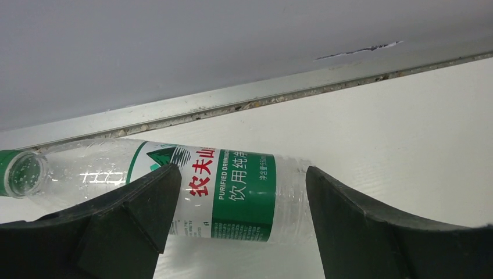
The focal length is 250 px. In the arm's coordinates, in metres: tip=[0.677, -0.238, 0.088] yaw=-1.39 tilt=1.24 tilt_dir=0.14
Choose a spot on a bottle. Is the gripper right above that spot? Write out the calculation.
Bottle: pixel (243, 200)
Going straight down, the gripper lands at: (241, 172)
Offset right in the image ≈ 0.002 m
Offset up in the image ≈ -0.017 m
Image right, in the arm's axes = (cos(yaw), sin(yaw)) = (cos(-1.39), sin(-1.39)) = (0.180, -0.984)
Image up, in the arm's axes = (-sin(yaw), cos(yaw)) = (0.984, 0.180)
Move = offset right * image right + offset up * image up = 0.002 * (0.180, -0.984) + (-0.017) * (0.984, 0.180) = (-0.016, -0.005) m
New position = tip + move = (0.677, -0.238) + (-0.016, -0.005) = (0.661, -0.243) m
Distance to move = sqrt((-0.016)^2 + (-0.005)^2) = 0.017 m
Lined up (within 0.02 m)? 0.017 < 0.02, so yes
